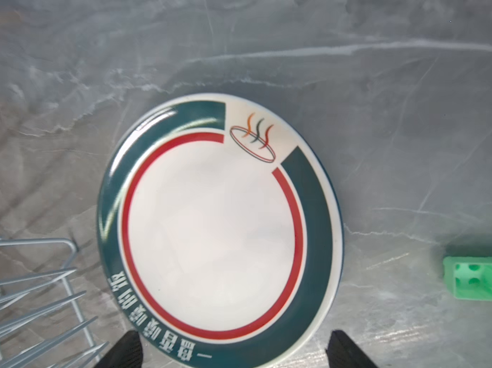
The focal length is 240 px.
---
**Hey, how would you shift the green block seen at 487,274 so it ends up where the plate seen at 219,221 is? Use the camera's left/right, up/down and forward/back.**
Left by 154 mm; up by 25 mm; forward by 45 mm

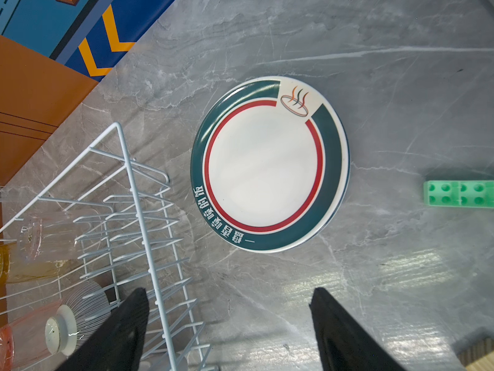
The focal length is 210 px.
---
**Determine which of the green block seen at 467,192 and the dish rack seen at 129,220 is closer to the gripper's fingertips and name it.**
The green block

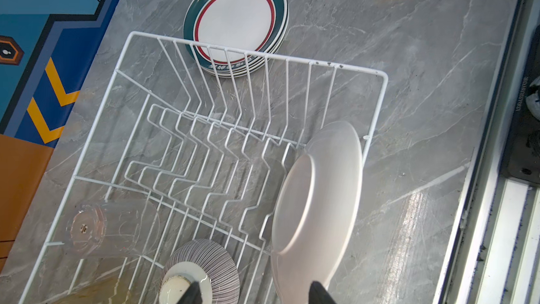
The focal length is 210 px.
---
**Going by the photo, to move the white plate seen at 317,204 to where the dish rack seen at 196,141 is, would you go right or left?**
Left

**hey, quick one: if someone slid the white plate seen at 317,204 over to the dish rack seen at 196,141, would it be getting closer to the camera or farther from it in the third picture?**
Farther

